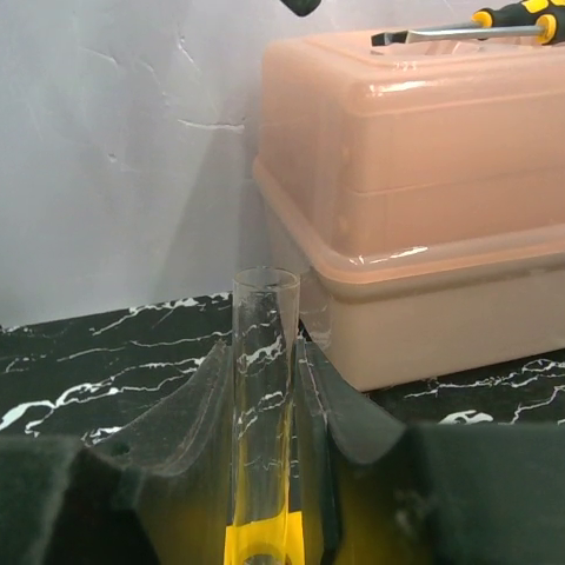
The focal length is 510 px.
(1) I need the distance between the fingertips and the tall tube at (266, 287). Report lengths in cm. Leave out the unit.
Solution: 2.4
